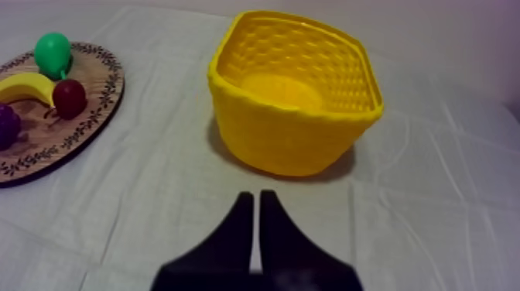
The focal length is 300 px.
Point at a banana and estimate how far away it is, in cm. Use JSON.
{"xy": [25, 86], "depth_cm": 31.7}
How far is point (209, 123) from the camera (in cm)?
37.1
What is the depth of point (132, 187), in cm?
28.8
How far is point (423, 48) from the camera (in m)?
0.59
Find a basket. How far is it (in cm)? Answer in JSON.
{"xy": [290, 116], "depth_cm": 25.3}
